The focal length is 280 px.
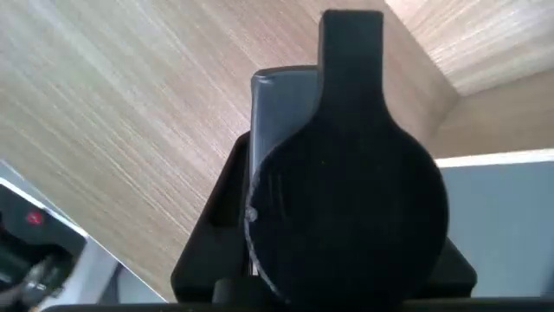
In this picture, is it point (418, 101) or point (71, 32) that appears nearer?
point (71, 32)

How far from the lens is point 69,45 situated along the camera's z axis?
0.285 metres

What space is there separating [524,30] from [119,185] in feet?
1.534

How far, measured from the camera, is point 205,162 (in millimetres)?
316

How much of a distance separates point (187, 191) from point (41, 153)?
14.0 centimetres

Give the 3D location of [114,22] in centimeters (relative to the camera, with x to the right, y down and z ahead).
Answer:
(-17.5, -14.1, 30.1)

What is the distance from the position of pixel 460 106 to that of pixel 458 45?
0.085 metres

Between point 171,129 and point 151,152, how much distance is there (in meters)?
0.033

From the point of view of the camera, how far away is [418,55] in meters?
0.422

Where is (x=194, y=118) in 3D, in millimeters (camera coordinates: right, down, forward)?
(-93, -40, 317)

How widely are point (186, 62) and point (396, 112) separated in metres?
0.285

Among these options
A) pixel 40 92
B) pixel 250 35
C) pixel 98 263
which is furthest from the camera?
pixel 98 263

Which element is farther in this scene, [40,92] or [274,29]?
[274,29]

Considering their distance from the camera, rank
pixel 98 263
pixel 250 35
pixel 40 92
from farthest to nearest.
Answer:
pixel 98 263 → pixel 250 35 → pixel 40 92

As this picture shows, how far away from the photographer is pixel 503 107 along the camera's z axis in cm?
34.0

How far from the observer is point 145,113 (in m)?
0.301

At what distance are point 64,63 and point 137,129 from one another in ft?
0.309

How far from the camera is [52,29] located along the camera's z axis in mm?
282

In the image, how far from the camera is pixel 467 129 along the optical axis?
1.171 ft

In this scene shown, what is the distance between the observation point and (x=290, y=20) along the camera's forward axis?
1.206 feet

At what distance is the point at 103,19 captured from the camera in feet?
0.978

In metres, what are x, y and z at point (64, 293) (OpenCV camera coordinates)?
(-0.644, 0.421, 0.845)

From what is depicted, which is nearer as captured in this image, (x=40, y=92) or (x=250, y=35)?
(x=40, y=92)
